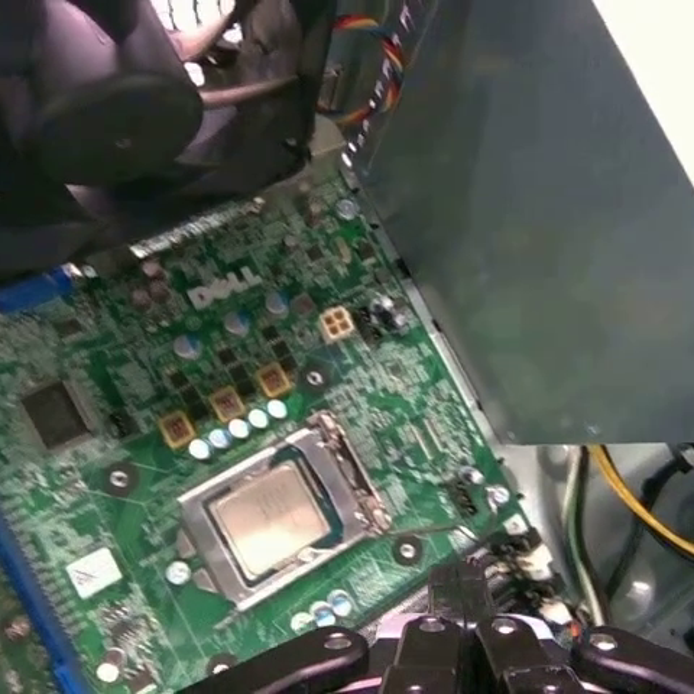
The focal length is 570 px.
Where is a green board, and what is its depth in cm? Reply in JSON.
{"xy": [96, 340], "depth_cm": 20.2}
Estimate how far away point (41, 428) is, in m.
0.19
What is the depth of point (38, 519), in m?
0.19
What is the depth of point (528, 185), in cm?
15.1
